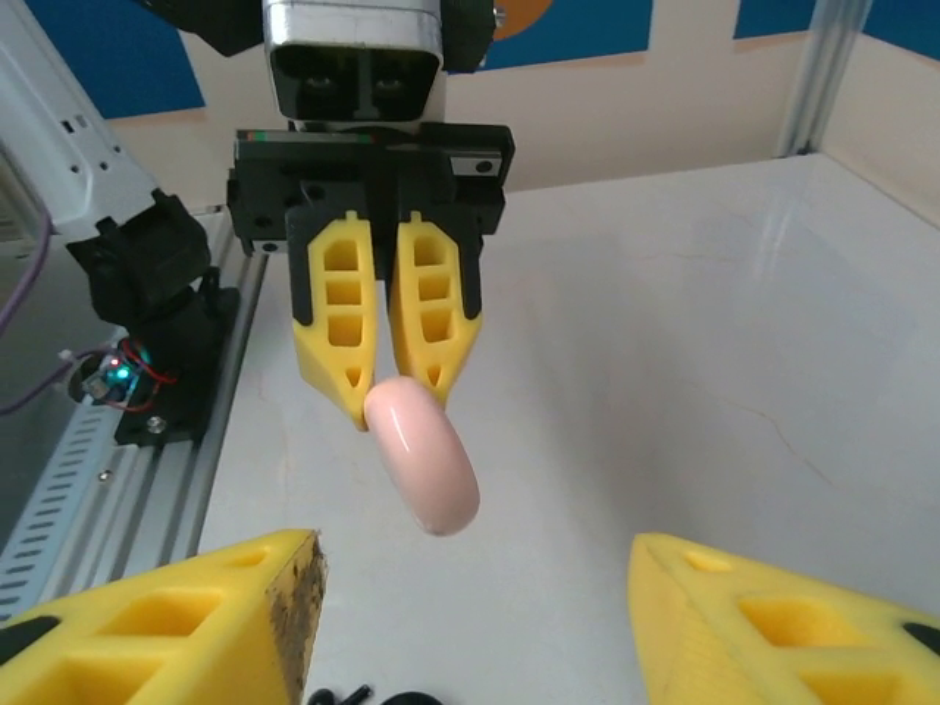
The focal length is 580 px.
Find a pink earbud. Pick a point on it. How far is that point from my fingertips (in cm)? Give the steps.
Where the fingertips would meet: at (475, 559), depth ≈ 9.4 cm
Pink earbud: at (426, 458), depth ≈ 15.5 cm
Forward = object depth − fingertip depth = 15.5 − 9.4 = 6.1 cm
Right of the fingertips ≈ -1.2 cm
Down from the fingertips ≈ -0.5 cm
Straight-line distance = √(forward² + right² + down²) = √(6.1² + (-1.2)² + (-0.5)²) = 6.2 cm
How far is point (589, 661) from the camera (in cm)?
30.7
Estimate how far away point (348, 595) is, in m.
0.346
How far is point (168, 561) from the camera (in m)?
0.375
